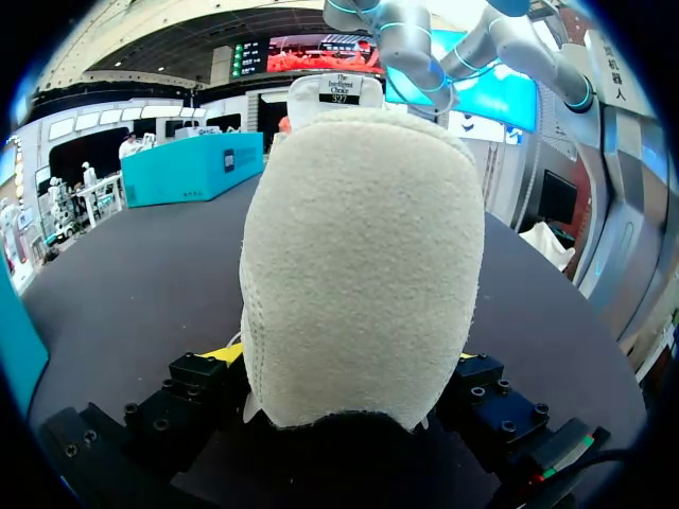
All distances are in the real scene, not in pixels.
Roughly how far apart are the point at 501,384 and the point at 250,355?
0.273ft

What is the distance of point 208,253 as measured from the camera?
0.729ft

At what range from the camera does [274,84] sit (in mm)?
3976

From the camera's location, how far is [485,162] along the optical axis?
2907 mm

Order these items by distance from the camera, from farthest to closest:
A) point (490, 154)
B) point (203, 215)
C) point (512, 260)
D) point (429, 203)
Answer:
point (490, 154)
point (203, 215)
point (512, 260)
point (429, 203)

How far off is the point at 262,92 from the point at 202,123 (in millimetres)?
1808

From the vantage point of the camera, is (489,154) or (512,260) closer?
(512,260)

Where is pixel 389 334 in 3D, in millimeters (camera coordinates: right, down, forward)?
(11, 16, 45)

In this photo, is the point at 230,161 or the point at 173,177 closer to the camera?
the point at 173,177

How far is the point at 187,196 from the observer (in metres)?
0.389

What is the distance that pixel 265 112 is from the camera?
424.2 cm

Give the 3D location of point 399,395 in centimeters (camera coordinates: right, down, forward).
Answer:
(1.6, 3.4, 4.7)

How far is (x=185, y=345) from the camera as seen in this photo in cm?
11.9

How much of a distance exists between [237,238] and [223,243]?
0.067ft

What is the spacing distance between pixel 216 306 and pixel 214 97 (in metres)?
6.431

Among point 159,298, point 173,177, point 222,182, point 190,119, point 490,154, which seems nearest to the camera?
point 159,298

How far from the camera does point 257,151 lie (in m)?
0.622

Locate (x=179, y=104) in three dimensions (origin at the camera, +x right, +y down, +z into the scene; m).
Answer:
(-4.181, -4.128, 3.744)

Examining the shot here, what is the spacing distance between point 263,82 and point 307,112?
5.869 meters

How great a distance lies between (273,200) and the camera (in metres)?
0.045

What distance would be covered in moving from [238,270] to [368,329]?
186 mm

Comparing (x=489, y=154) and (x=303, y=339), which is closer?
(x=303, y=339)

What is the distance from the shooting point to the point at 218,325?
140 millimetres
